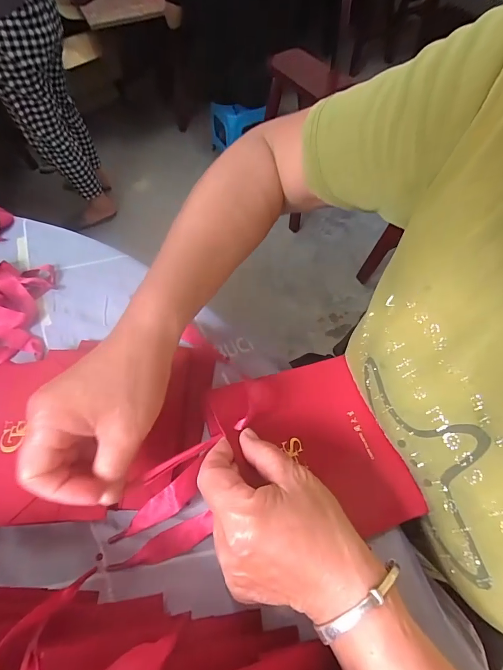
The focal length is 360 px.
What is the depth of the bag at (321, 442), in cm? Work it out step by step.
Edges: (271, 375), (364, 538)
Actual size ≈ 14.5 cm
Apparent size = √((364 − 271)² + (538 − 375)²) = 188 px
Distance from the camera = focal length × actual size ÷ apparent size = 360 × 14.5 ÷ 188 = 27.8 cm
